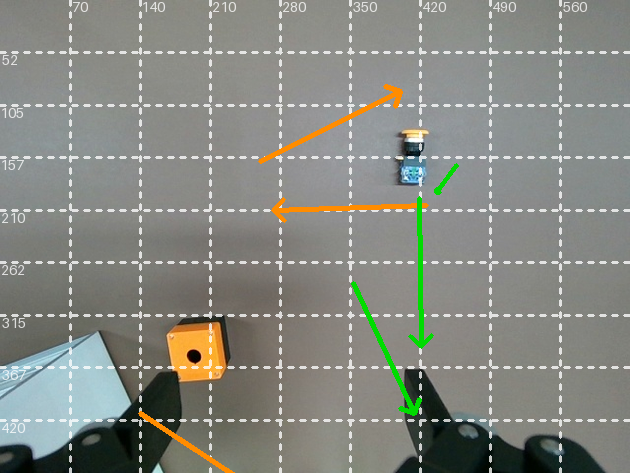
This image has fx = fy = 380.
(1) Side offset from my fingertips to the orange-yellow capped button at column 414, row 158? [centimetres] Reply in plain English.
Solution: The side offset from the fingertips to the orange-yellow capped button at column 414, row 158 works out to 15.4 cm to the right.
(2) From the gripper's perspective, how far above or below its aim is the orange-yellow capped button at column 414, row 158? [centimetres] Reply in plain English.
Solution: In the end effector's frame, the orange-yellow capped button at column 414, row 158's up/down displacement from the approach line is 12.9 cm up.
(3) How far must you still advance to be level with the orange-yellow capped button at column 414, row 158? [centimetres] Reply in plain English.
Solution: In the pointing direction, the distance still to close between the jaws and the orange-yellow capped button at column 414, row 158 is 39.7 cm.
